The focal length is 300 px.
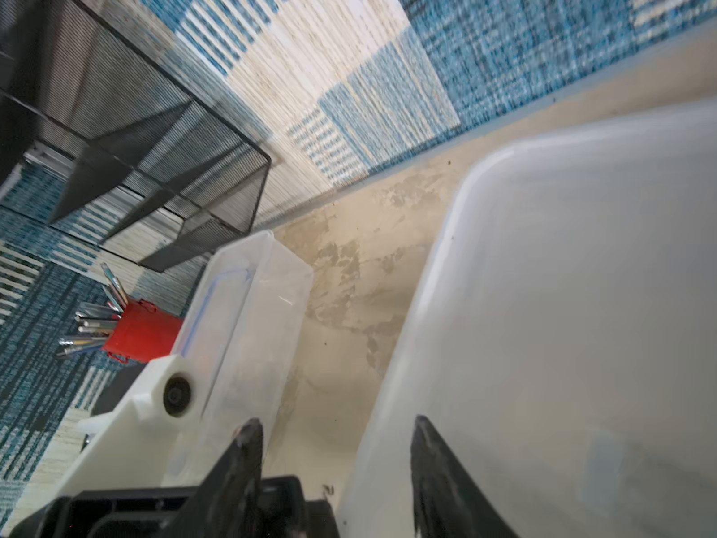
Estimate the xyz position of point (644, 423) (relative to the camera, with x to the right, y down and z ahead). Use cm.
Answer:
(13.9, 7.1, 16.0)

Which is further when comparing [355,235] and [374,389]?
[355,235]

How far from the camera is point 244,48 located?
13.46 inches

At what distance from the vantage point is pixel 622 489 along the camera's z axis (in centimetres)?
15.5

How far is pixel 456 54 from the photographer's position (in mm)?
309

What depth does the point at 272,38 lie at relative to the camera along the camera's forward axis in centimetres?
32.8

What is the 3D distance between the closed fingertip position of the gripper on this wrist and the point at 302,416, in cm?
22.7

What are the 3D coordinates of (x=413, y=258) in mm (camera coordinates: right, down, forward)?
(53, -10, 305)

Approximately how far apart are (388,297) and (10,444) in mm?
696

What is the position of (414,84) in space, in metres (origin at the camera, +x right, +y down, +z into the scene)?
(0.061, -0.190, 0.339)

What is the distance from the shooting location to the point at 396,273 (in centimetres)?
31.1

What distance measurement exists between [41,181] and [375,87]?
0.671m

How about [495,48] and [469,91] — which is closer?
[495,48]

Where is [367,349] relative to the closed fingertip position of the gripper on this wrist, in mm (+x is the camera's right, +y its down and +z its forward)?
(14, 21, 195)

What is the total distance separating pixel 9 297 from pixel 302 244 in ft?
1.811

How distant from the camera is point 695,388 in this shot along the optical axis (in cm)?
15.6

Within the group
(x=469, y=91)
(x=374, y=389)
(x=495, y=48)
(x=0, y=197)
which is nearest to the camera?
(x=374, y=389)

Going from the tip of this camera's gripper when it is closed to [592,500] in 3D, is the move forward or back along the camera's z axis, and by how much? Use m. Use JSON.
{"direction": "forward", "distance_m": 0.063}

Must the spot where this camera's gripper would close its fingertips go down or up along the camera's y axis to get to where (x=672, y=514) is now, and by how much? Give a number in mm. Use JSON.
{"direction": "down", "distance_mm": 50}

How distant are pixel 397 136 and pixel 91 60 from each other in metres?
0.419

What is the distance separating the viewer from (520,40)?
11.40 inches

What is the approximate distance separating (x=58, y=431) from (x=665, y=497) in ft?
2.663

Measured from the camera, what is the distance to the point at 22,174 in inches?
20.70

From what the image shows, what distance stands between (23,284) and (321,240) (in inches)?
22.81

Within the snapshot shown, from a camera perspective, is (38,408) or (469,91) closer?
(469,91)

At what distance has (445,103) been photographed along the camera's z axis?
34.9 centimetres

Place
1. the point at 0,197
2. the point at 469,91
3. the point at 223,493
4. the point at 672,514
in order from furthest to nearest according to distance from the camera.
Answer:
the point at 0,197
the point at 469,91
the point at 672,514
the point at 223,493
